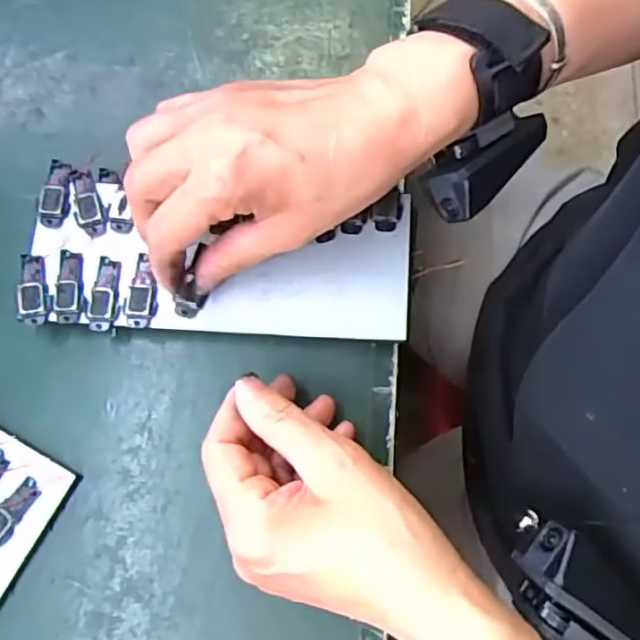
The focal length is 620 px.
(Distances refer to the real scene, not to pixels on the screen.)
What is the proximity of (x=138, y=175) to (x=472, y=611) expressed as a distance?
9.07 inches

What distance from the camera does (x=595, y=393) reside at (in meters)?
0.252

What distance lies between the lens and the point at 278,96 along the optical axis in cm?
27.2

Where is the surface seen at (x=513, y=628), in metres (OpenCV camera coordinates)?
(0.073, 0.117, 0.237)

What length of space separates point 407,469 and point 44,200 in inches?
13.24

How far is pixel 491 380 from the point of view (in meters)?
0.421

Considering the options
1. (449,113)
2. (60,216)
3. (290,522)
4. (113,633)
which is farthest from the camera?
(60,216)

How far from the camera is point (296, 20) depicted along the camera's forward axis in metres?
0.386

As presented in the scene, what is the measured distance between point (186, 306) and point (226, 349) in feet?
0.107

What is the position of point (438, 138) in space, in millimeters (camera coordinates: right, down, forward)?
(52, -79, 272)

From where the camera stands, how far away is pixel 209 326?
12.80 inches

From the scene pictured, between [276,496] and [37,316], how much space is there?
164 millimetres

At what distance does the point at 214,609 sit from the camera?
0.987 feet

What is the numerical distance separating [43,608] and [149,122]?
23.8 centimetres

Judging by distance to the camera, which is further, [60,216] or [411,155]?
[60,216]

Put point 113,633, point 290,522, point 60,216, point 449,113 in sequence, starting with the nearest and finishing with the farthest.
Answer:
point 290,522
point 449,113
point 113,633
point 60,216

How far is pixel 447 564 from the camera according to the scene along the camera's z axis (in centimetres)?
24.3

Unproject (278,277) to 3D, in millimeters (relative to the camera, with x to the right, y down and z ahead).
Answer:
(-22, -22, 328)

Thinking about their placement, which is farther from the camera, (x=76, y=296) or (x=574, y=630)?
(x=76, y=296)

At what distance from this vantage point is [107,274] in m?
0.329

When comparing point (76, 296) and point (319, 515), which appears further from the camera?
point (76, 296)

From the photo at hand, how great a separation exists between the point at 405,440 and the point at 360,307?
0.410m

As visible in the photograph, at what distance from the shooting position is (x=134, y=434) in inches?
12.81
